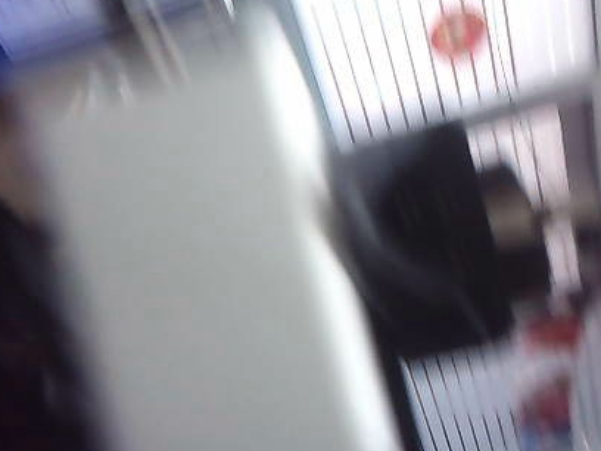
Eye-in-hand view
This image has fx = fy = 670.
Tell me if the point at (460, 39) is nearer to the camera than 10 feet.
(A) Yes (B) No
A
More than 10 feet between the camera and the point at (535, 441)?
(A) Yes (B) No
B
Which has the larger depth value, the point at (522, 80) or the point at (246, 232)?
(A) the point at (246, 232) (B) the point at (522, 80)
B
